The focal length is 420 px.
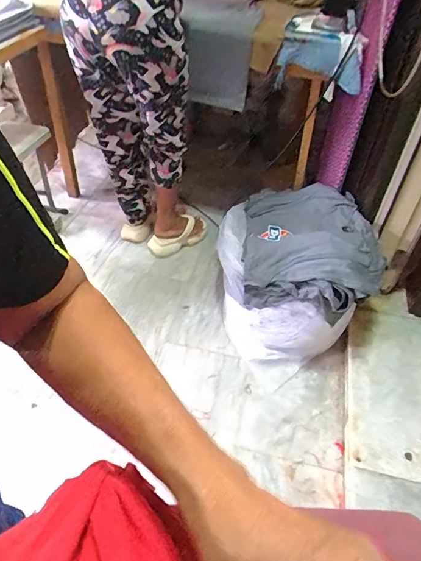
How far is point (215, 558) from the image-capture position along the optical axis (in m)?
0.201

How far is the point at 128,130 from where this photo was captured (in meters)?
1.476

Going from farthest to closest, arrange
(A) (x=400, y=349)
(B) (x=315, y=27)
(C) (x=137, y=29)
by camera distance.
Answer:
(A) (x=400, y=349) > (B) (x=315, y=27) > (C) (x=137, y=29)

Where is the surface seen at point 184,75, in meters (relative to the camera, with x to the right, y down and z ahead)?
(-0.079, -0.636, 1.304)

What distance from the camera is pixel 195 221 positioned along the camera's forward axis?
5.852ft

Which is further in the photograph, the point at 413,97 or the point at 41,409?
the point at 41,409

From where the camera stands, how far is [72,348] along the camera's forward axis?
0.303 metres

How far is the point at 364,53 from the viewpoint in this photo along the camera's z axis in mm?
1225

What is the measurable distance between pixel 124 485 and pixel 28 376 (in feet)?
3.737

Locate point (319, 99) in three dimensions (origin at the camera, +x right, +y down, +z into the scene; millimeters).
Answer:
(366, -608, 1410)

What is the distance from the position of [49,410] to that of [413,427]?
41.70 inches

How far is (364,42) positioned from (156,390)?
1.308 meters

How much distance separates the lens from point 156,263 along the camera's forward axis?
1.686 meters

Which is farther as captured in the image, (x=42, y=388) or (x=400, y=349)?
(x=400, y=349)

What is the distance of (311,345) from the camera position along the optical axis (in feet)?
4.694

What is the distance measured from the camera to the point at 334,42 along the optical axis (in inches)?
47.10

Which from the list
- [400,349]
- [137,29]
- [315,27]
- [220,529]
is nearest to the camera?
[220,529]

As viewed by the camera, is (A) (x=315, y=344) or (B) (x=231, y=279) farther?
(A) (x=315, y=344)

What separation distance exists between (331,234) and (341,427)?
578 mm

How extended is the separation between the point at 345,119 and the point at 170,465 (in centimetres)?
148.3

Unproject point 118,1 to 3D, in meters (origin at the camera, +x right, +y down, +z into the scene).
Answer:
(-0.227, -0.689, 1.035)

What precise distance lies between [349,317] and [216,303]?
1.590ft

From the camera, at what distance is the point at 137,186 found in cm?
160.4
